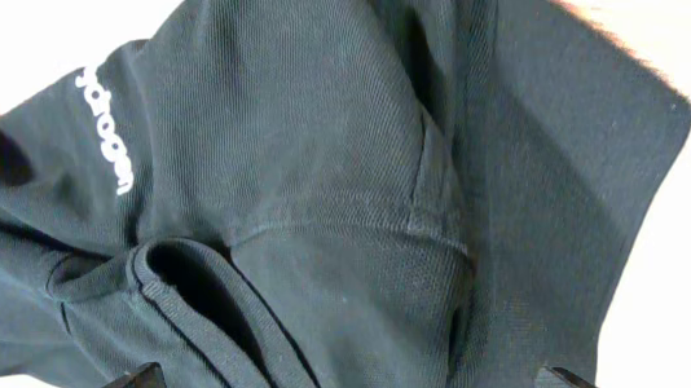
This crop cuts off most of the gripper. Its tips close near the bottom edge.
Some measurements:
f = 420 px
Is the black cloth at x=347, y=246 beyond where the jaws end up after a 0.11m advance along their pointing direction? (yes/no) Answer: no
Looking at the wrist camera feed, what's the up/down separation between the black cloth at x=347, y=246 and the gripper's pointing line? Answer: 0.011m up
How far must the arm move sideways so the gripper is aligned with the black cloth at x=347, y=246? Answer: 0.004m to the left
